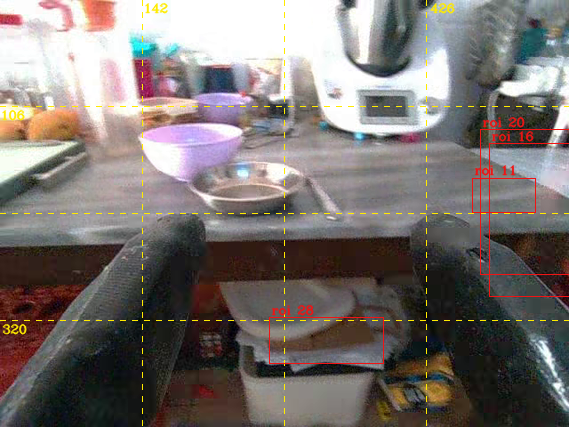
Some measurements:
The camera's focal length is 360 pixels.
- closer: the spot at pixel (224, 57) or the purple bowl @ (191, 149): the purple bowl @ (191, 149)
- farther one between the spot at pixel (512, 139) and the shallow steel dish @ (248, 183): the spot at pixel (512, 139)
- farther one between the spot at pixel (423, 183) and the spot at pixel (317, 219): the spot at pixel (423, 183)
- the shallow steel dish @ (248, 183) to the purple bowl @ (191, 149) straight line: 3.4 inches
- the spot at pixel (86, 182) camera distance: 19.6 inches
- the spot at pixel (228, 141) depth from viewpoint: 18.5 inches
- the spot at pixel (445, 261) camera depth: 3.2 inches
